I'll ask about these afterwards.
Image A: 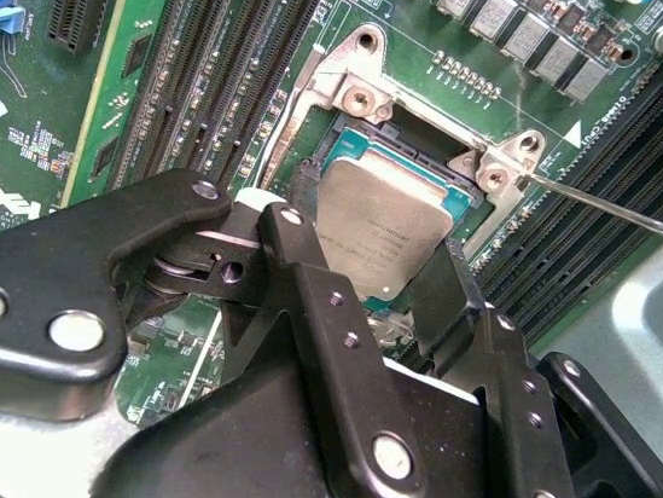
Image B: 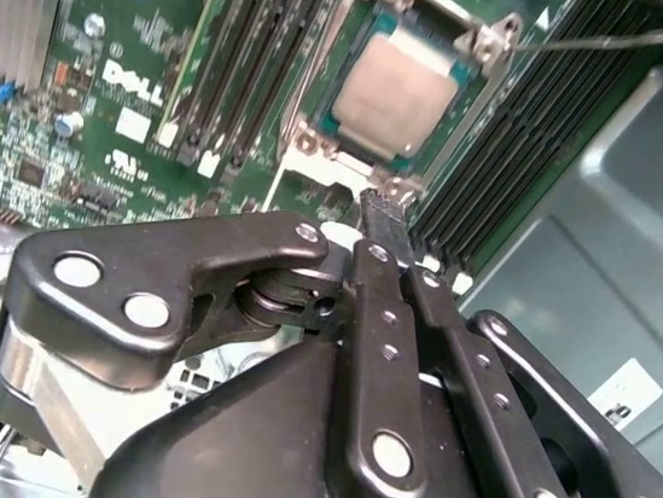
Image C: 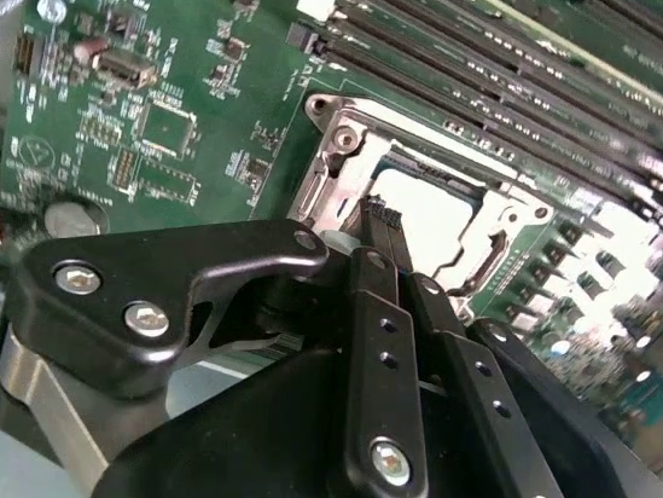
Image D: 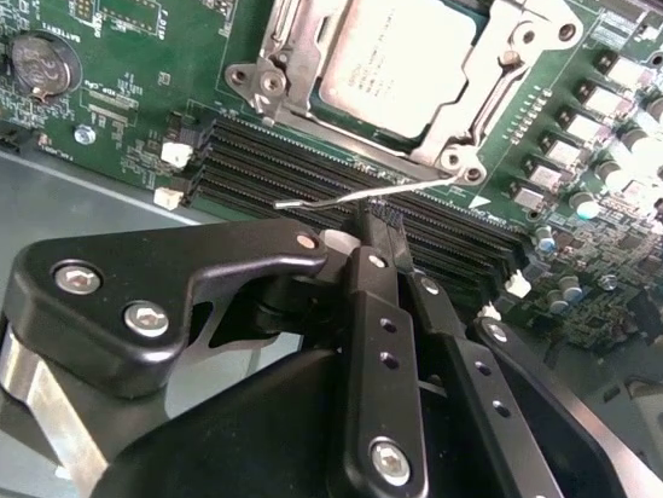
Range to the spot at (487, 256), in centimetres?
20.3 cm or so.
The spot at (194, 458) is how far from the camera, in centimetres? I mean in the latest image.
I'd say 6.0 cm.
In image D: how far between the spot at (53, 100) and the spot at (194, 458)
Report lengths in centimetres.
Roughly 17.1 cm in a straight line.
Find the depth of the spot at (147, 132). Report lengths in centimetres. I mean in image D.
About 18.8 cm.
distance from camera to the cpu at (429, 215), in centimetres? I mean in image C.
About 17.5 cm from the camera.
